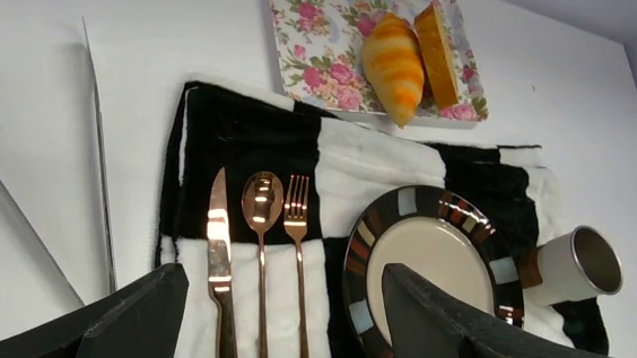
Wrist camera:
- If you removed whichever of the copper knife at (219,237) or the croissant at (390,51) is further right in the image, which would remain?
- The copper knife.
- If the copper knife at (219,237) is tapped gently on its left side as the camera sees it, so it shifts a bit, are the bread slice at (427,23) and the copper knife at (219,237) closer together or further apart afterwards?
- Closer together.
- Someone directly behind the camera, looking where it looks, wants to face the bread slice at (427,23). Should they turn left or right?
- Right.
